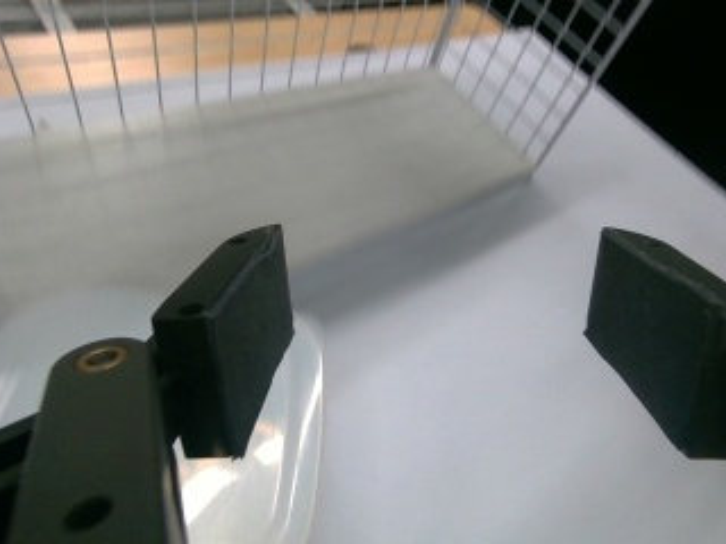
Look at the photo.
Input: Determine whether point (60, 377) is positioned at a distance of less than 17 cm from the camera. Write 1 for yes and 0 for no.
Output: 1
Input: Distance from point (441, 35) to the tub seen at (268, 454), in centimetres?
Output: ~41.3 cm.
Input: Say the depth of the tub seen at (268, 454). Answer in centimetres.
Output: ~18.7 cm.
Input: Tell me how far into the scene point (436, 490) sits, measured from the camera. Answer in centimetres.
Output: ~25.4 cm.
Input: Okay, point (73, 139) versus point (441, 35): which one's closer to the camera?
Output: Point (73, 139).
Input: Could you estimate how far point (600, 189) is from the camera, in centimetres?
Output: ~45.5 cm.
Input: Estimate the true distance between point (479, 372) and point (609, 350). Answer in centimetres.
Output: ~21.2 cm.
Input: How far are point (436, 490) and point (60, 377) from each other, in centimetres?
Output: ~22.3 cm.
